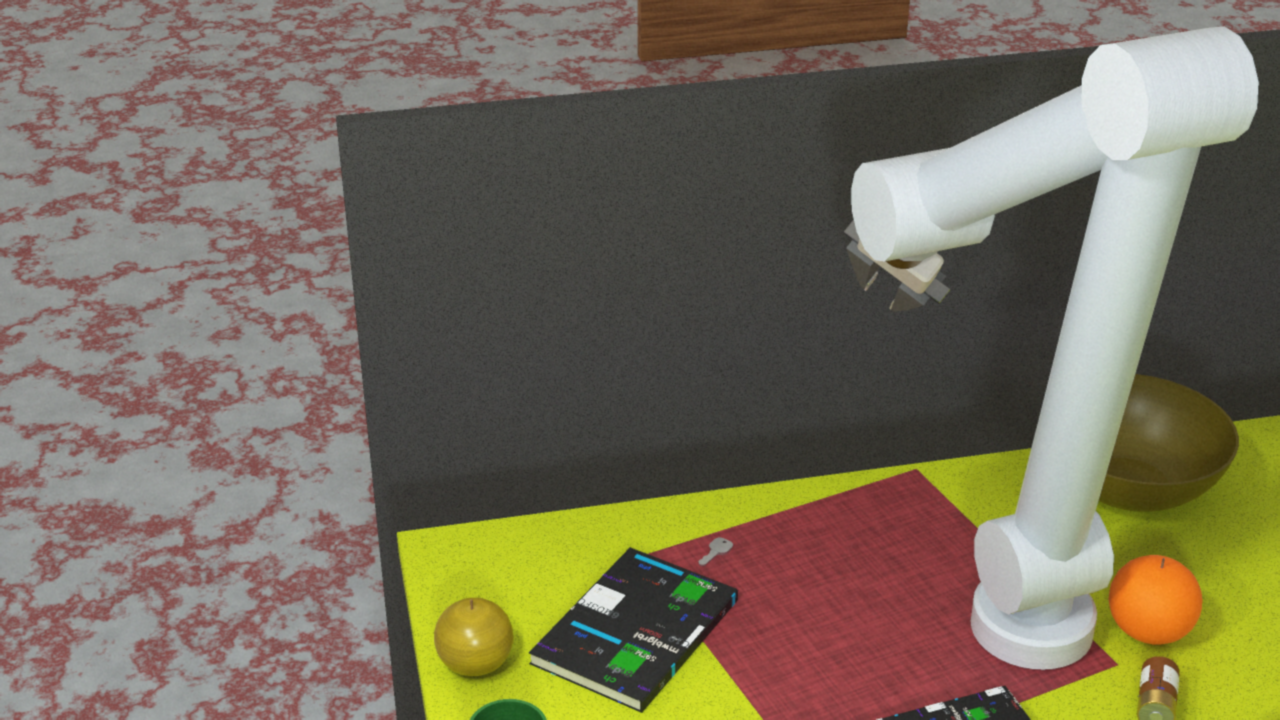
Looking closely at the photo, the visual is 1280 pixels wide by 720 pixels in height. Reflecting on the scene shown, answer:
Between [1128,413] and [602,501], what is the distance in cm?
64.2

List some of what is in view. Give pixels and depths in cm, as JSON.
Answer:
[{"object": "key", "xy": [716, 550], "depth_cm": 179.5}, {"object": "battery", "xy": [1158, 689], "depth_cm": 159.1}]

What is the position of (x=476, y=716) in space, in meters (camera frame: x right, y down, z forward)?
(-0.134, 0.292, 1.481)

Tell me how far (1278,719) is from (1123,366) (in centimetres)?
38.6

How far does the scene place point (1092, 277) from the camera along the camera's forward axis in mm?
1422

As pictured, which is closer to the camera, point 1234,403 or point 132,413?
point 1234,403

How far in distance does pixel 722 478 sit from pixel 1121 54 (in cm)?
103.2

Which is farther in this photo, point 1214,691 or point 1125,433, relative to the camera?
point 1125,433

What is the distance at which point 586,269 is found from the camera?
202.7cm

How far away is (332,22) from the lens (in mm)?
5190

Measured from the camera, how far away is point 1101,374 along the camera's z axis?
57.78 inches

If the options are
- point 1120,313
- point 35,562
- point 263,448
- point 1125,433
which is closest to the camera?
point 1120,313

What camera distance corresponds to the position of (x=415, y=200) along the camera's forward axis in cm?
193.5

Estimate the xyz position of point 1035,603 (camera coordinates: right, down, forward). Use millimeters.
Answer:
(354, 218, 1621)

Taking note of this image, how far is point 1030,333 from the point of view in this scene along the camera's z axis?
221.3 cm

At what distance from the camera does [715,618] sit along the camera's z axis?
1700mm

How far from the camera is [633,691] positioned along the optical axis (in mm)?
1614

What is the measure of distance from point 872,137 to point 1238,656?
0.689 metres
